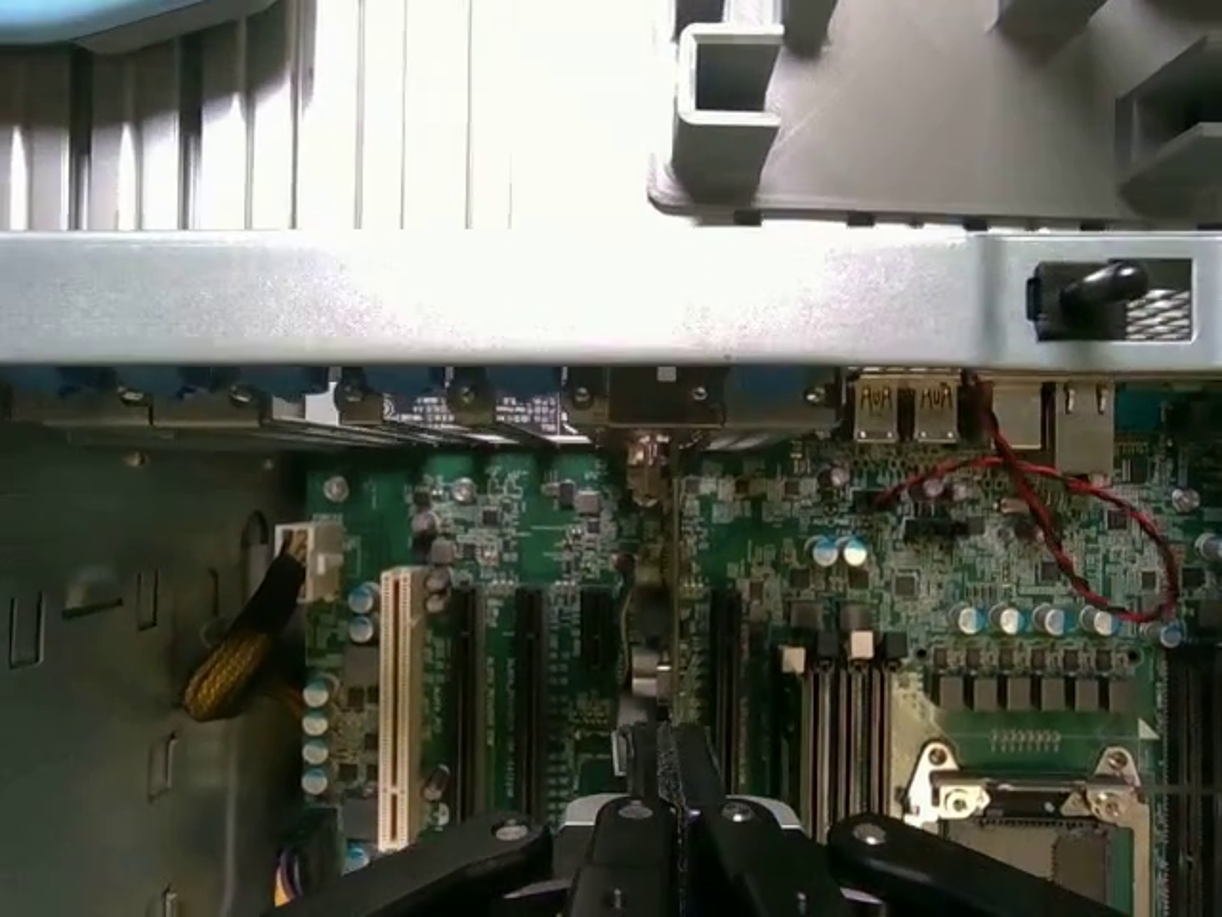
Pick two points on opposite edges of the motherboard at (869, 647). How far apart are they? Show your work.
Actual size ≈ 27.7 cm
Opposite edges: (305, 627), (1175, 659)
Apparent size = sqrt((1175 - 305)^2 + (659 - 627)^2) = 871 px
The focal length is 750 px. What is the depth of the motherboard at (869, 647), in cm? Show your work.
Depth = focal length * actual size / apparent size = 750 * 27.7 / 871 = 23.9 cm
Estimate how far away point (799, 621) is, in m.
0.235
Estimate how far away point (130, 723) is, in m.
0.173
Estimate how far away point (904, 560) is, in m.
0.238
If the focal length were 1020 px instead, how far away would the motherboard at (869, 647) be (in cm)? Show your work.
Depth = focal length * actual size / apparent size = 1020 * 27.7 / 871 = 32.4 cm
